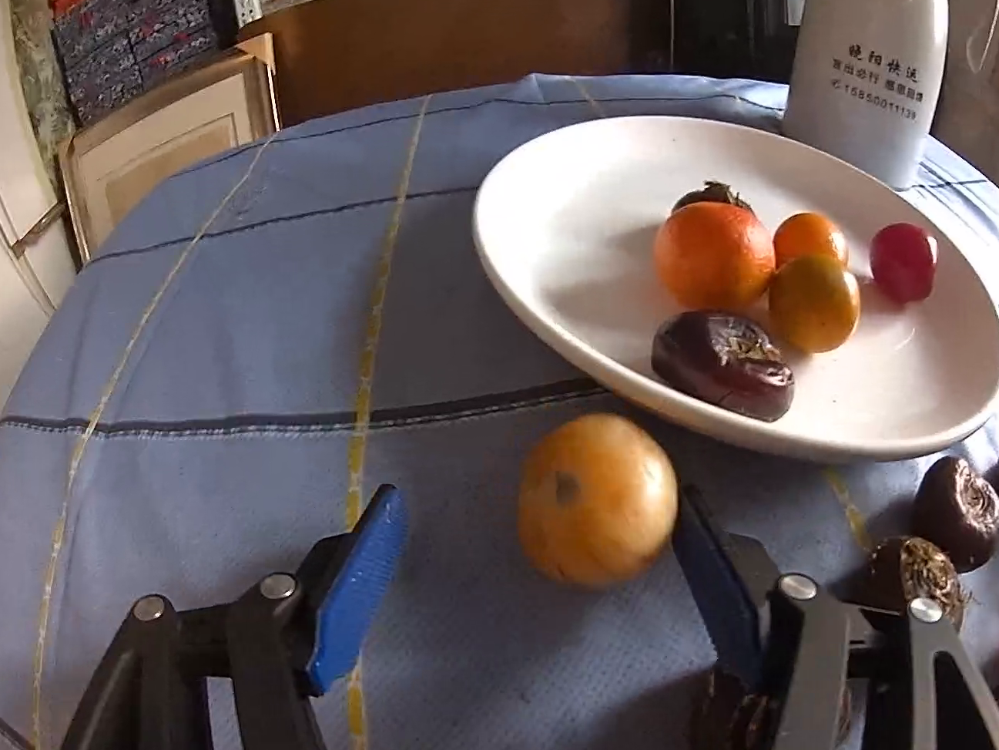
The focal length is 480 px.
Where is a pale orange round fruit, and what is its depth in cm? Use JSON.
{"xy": [597, 491], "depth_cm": 9.5}
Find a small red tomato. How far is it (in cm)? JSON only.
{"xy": [900, 250], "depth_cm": 16.8}
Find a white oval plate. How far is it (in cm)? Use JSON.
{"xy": [571, 209], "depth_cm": 22.9}
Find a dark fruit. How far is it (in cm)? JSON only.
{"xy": [721, 358], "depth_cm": 13.3}
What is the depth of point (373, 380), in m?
0.172
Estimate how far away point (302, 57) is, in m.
0.755
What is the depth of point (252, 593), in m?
0.066
